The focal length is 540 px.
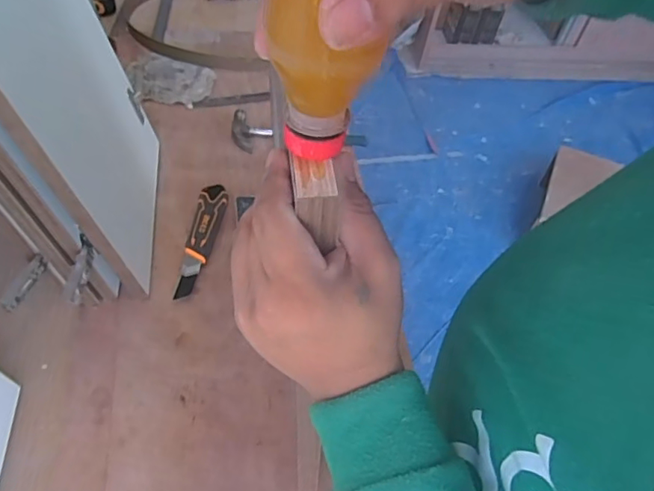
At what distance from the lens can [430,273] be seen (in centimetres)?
168.0

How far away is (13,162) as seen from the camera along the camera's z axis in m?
0.549

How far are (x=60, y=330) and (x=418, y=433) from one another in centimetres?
59.2

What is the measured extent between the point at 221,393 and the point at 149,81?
2.234 ft

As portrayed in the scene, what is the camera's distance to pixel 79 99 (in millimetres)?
811

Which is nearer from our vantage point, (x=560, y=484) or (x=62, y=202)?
(x=560, y=484)

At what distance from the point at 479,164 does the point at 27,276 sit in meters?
1.718

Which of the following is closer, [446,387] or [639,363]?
[639,363]

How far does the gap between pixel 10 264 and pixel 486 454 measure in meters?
0.704

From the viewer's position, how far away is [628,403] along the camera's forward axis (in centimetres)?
21.2

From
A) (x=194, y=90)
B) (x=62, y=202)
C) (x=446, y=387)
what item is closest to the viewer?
(x=446, y=387)

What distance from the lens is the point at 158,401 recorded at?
2.126ft

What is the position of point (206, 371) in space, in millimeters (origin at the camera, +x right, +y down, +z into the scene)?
(-156, 164, 676)

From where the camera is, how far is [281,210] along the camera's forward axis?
0.254m

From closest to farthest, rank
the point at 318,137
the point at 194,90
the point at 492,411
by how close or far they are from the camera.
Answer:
the point at 318,137 → the point at 492,411 → the point at 194,90

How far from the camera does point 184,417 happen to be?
63.7 cm

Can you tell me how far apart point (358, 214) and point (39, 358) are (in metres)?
0.586

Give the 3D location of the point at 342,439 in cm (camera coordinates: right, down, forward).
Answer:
(0.8, 10.0, 27.0)

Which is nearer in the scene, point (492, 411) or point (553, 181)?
point (492, 411)

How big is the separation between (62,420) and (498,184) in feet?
5.809

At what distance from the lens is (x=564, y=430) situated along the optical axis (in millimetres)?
229

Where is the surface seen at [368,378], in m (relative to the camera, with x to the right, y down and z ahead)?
(0.021, 0.069, 0.273)

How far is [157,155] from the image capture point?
35.87 inches
